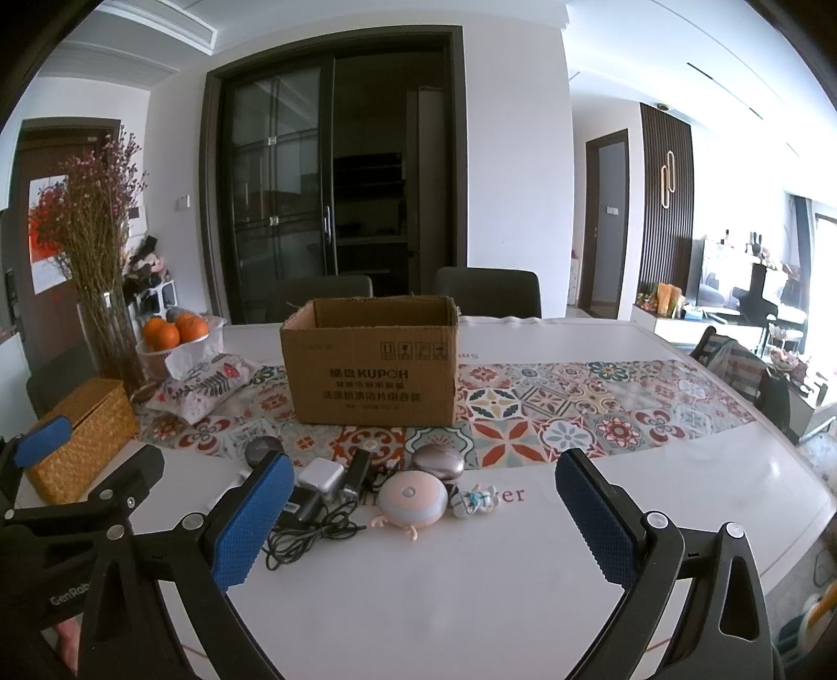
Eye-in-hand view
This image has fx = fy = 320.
The width of the brown cardboard box at (361, 360) is 22.6 cm.
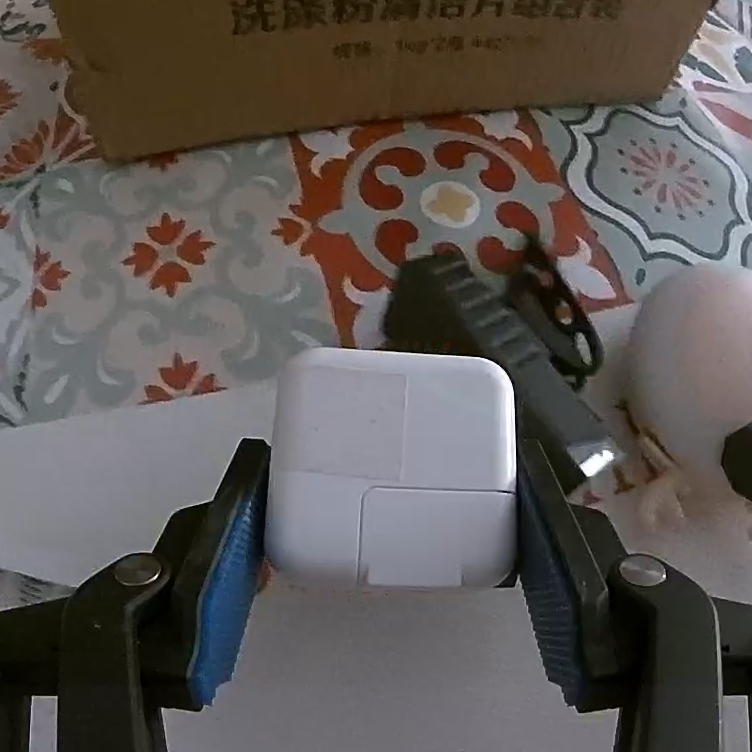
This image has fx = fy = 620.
The width of the white charger block is 4.2 cm.
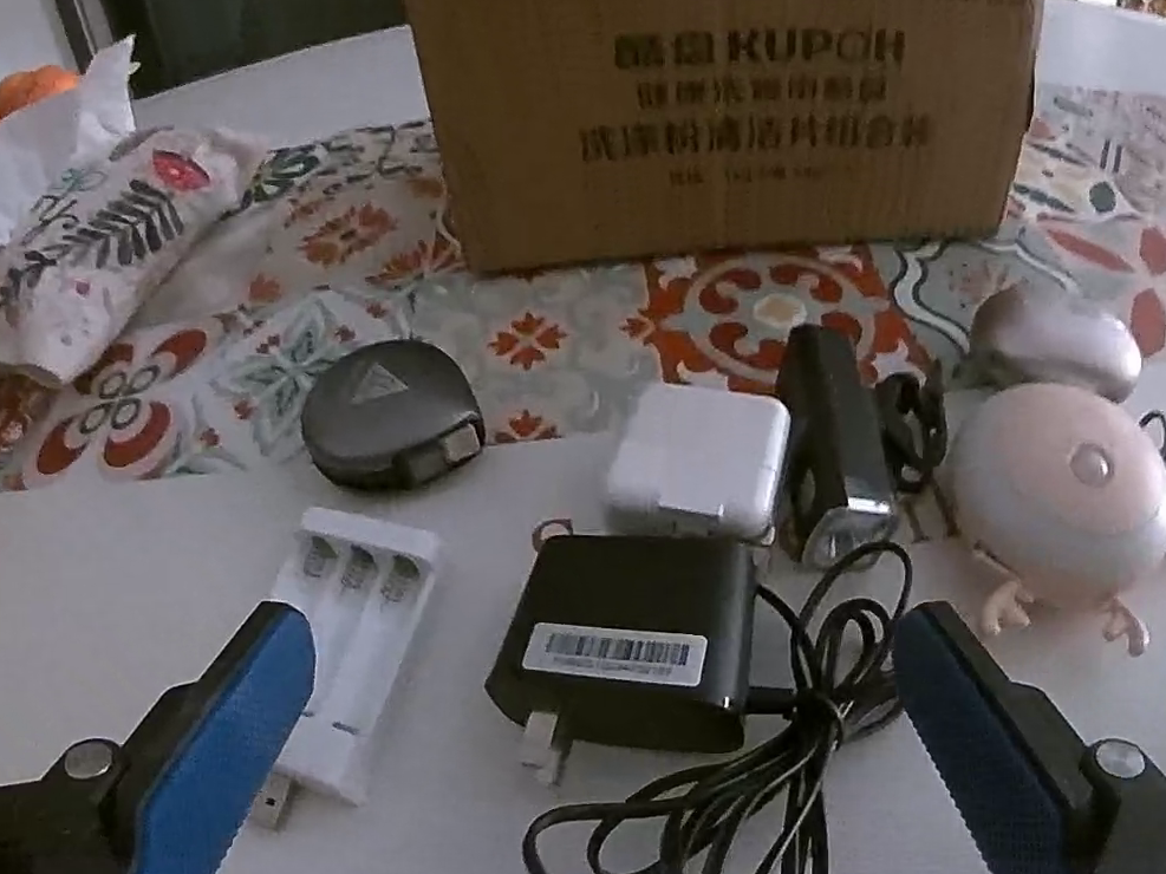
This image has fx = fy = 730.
The width of the black rectangular power adapter at (626, 638) is 5.2 cm.
